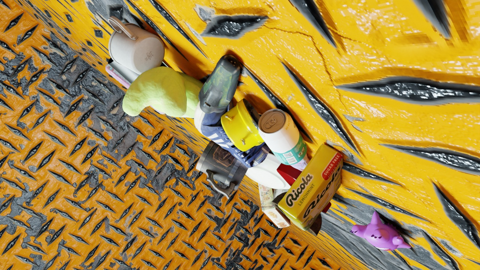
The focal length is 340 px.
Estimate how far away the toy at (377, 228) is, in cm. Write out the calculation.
Edge pixels: (373, 213), (410, 248)
Real size ≈ 9.8 cm
Apparent size = √((410 − 373)² + (248 − 213)²) = 51 px
Distance from the camera = focal length × real size ÷ apparent size = 340 × 9.8 ÷ 51 = 65.3 cm
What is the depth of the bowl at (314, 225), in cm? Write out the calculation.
Edge pixels: (274, 197), (321, 227)
Real size ≈ 12.3 cm
Apparent size = √((321 − 274)² + (227 − 197)²) = 56 px
Distance from the camera = focal length × real size ÷ apparent size = 340 × 12.3 ÷ 56 = 74.7 cm
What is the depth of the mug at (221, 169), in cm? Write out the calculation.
Edge pixels: (200, 156), (240, 183)
Real size ≈ 11.1 cm
Apparent size = √((240 − 200)² + (183 − 156)²) = 48 px
Distance from the camera = focal length × real size ÷ apparent size = 340 × 11.1 ÷ 48 = 78.6 cm
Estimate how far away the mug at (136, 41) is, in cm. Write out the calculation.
Edge pixels: (110, 36), (162, 62)
Real size ≈ 10.8 cm
Apparent size = √((162 − 110)² + (62 − 36)²) = 58 px
Distance from the camera = focal length × real size ÷ apparent size = 340 × 10.8 ÷ 58 = 63.3 cm
